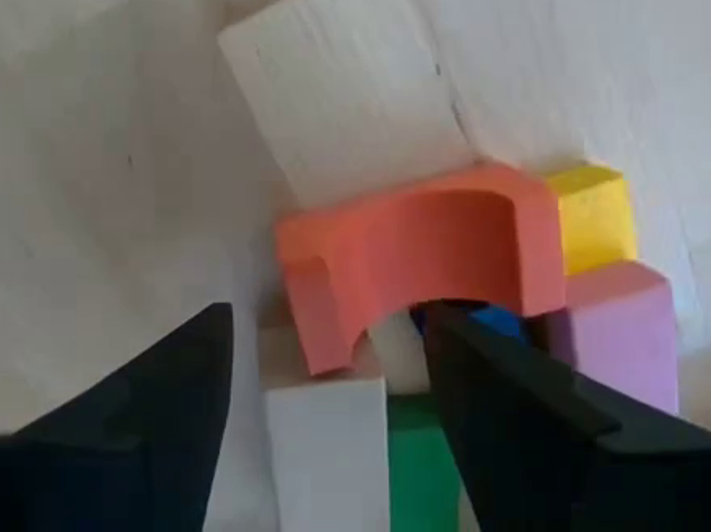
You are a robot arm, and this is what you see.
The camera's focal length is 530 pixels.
To be level with the orange arch block seen at (x=417, y=256), the gripper must still advance 2.5 cm.
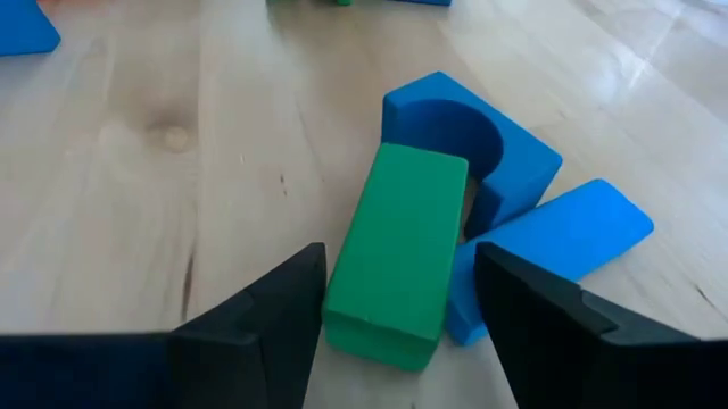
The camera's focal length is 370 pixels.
To be level with the blue arch block seen at (x=472, y=143), the gripper must still advance 3.8 cm.
